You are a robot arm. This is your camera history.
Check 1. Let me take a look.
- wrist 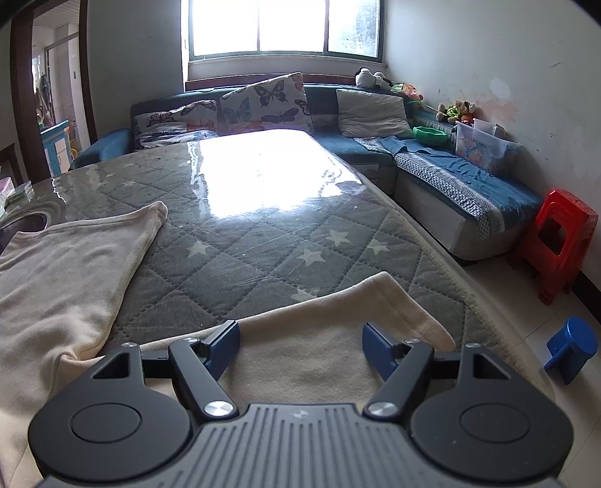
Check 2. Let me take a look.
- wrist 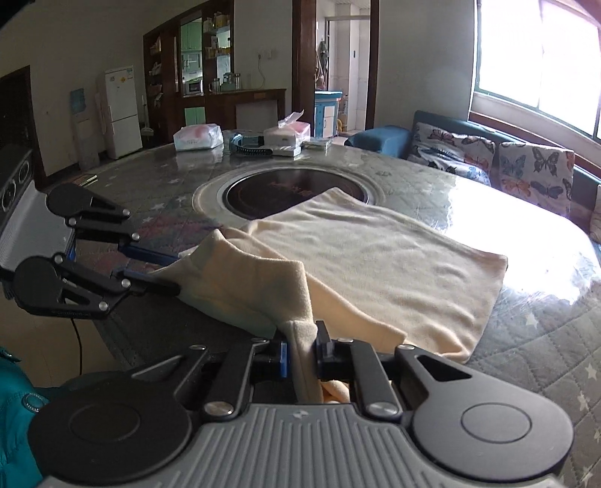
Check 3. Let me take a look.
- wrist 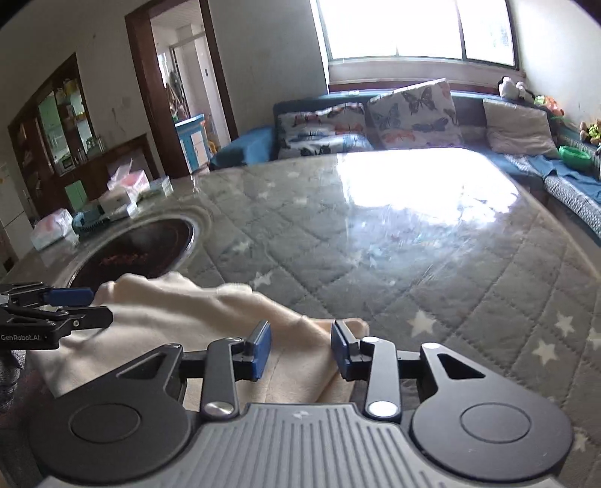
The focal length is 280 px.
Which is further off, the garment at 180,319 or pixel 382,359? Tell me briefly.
The garment at 180,319 lies farther out.

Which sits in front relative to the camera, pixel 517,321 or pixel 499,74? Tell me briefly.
Pixel 517,321 sits closer.

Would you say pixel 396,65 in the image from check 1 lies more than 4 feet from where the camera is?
Yes

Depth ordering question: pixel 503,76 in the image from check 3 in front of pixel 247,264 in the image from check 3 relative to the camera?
No

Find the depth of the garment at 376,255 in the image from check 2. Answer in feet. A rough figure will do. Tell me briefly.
About 1 foot.

